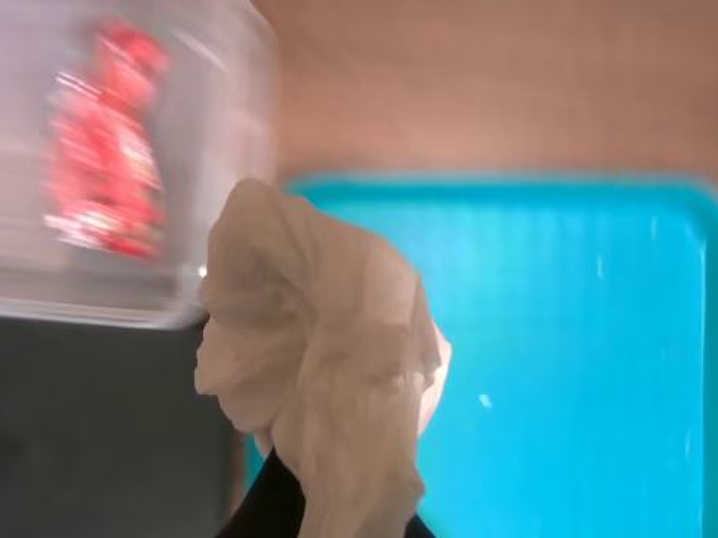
Is the teal tray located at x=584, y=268 still farther away than 8.8 centimeters along the line the tool tip is pointing?
A) Yes B) No
A

Should the hand be moved left or right to match up with the teal tray?
A) right B) left
A

Distance between end-effector fingertips and the white napkin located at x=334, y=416?
A) 3 centimeters B) 1 centimeter
A

